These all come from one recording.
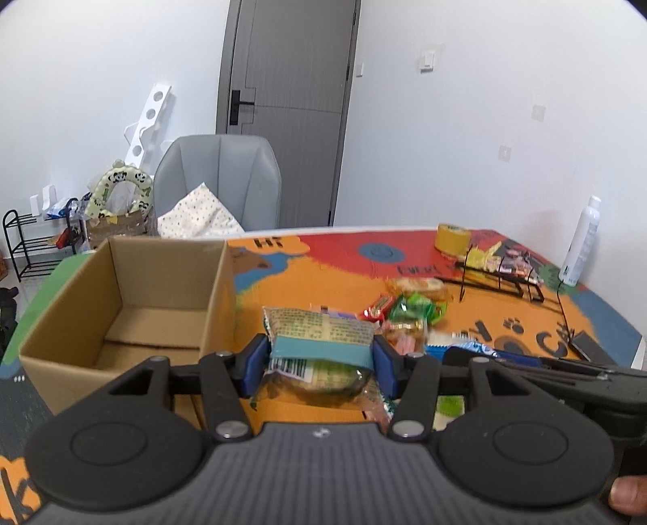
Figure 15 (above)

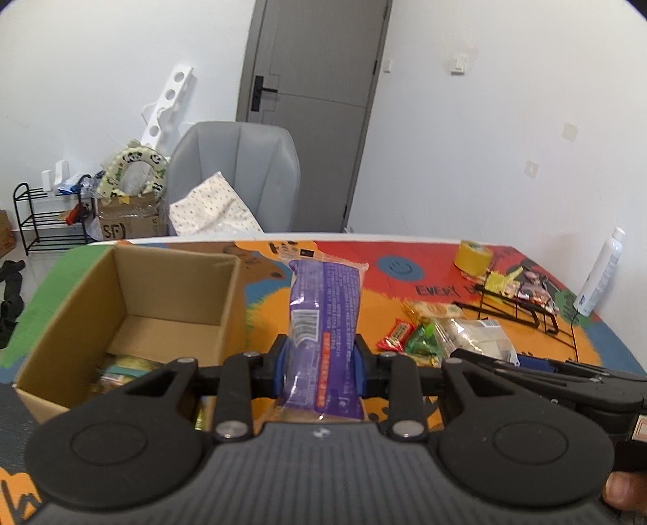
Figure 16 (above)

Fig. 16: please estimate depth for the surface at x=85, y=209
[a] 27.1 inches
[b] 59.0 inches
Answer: b
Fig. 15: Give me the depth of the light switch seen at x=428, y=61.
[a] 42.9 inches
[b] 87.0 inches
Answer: a
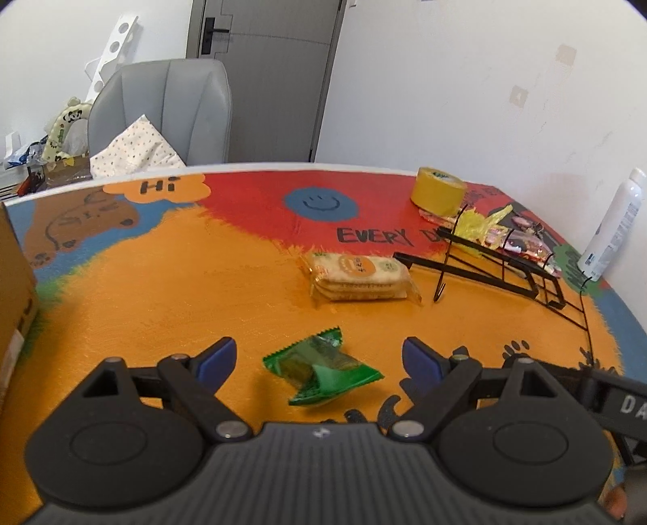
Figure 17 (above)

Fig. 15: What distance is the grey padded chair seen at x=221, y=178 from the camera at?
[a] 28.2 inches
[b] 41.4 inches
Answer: b
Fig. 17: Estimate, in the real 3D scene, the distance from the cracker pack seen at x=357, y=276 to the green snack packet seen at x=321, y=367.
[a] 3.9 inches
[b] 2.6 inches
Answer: a
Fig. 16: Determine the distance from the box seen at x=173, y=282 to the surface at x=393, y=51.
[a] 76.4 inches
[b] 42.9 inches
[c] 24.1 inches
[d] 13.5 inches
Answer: a
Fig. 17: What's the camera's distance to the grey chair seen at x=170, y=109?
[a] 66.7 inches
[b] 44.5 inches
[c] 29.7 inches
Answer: c
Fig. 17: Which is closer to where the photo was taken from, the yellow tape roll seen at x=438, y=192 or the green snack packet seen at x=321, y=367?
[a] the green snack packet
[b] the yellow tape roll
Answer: a
